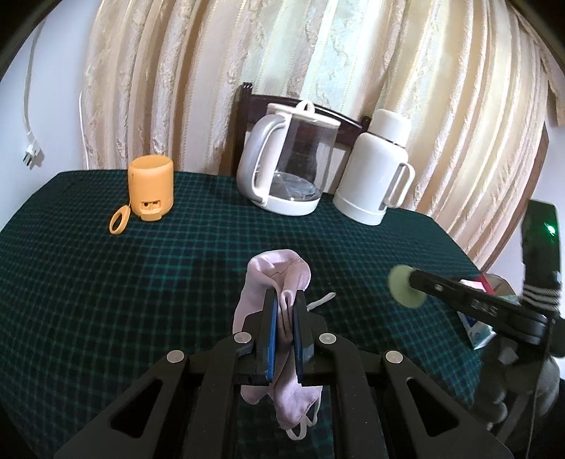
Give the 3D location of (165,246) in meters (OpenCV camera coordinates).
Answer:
(-0.152, 0.009, 0.252)

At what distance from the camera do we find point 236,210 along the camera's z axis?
35.6cm

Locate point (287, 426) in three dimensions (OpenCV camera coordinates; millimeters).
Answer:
(3, 112, 95)

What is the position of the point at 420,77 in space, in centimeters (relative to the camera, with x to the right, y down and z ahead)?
(47.5, -55.9, 47.9)

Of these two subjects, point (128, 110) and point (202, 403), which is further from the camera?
point (128, 110)

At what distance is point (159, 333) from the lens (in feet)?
0.536

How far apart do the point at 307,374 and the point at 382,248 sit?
0.373 m

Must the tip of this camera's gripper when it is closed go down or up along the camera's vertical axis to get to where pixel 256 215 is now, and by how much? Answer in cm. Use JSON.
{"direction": "up", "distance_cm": 7.5}

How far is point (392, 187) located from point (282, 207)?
22.9 centimetres

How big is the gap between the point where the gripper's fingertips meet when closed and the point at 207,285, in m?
0.127

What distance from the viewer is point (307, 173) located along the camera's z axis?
0.368 meters

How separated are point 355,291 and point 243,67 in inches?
23.63

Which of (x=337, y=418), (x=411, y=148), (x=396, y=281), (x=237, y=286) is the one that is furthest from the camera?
(x=411, y=148)

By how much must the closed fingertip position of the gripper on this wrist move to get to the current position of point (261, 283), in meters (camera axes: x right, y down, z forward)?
(-0.013, -0.008, 0.000)

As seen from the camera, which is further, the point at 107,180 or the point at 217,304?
the point at 107,180

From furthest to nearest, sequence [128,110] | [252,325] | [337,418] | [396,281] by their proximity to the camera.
[128,110] → [396,281] → [252,325] → [337,418]

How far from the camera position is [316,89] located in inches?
20.40

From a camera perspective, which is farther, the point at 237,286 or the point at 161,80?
the point at 161,80

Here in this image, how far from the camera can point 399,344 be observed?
0.704ft

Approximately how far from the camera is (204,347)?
169 mm

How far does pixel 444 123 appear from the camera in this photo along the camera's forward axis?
20.11 inches

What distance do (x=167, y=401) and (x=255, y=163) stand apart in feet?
0.951

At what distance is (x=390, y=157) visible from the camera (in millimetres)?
364

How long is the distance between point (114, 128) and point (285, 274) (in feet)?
2.049

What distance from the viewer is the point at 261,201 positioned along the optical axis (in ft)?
1.167

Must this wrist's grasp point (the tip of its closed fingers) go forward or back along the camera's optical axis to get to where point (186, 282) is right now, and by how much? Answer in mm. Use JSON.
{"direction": "forward", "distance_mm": 89}

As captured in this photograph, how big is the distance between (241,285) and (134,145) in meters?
0.531
